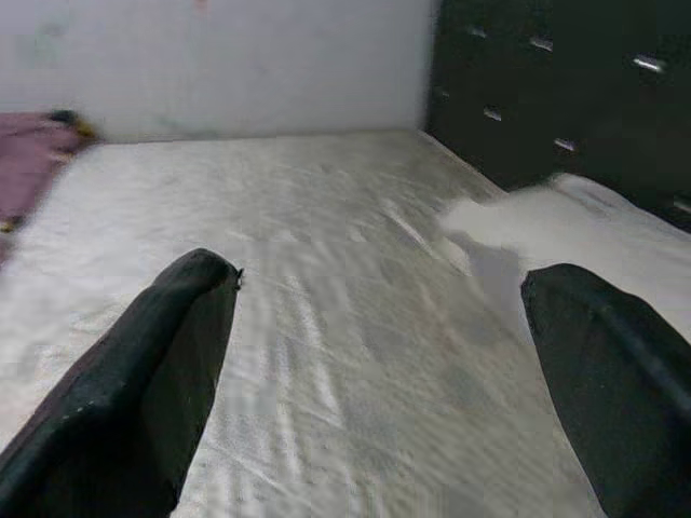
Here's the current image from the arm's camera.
Which is closer to where the photo was taken from, point x=95, y=255 or point x=181, y=290?
Answer:
point x=181, y=290
Seen from the camera, which is farther off, point x=207, y=492 or point x=476, y=221?
Answer:
point x=476, y=221
Give me the depth of point x=491, y=249. Report lengths in m.
Answer:
0.711m
As seen in the photo, which lies farther from the camera: point x=340, y=367 or point x=477, y=290?
Answer:
point x=477, y=290
Length of the straight line joining point x=477, y=290 and point x=181, y=290 in m?
Answer:
0.724m
